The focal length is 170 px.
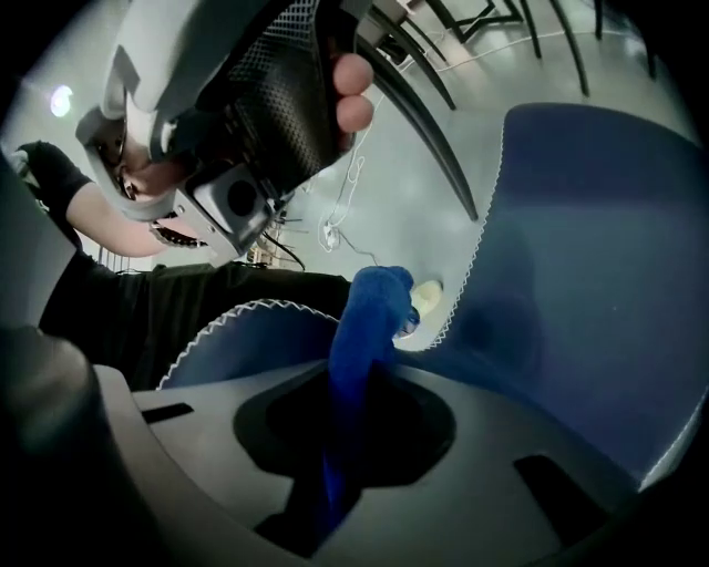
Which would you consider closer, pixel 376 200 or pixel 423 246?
pixel 423 246

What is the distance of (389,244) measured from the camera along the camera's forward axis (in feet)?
2.868

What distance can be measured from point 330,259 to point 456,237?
37.74 inches

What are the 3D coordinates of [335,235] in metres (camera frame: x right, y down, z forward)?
(-0.138, -0.354, 1.320)

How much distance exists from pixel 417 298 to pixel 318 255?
1079mm

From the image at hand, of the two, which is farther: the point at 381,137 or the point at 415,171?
the point at 381,137

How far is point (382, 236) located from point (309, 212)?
4.133 ft

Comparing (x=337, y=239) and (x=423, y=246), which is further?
(x=337, y=239)

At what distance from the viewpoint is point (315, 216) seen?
168.9 centimetres

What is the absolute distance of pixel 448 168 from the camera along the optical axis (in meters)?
0.325

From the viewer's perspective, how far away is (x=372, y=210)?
994 mm

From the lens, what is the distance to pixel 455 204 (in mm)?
594

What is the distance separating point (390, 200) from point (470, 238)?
49.8 centimetres

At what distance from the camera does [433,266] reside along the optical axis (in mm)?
669

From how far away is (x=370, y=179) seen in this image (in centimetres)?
102.8

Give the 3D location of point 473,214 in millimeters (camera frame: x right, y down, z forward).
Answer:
(429, -229, 493)

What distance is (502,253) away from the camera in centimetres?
15.6

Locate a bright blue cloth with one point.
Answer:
(371, 322)
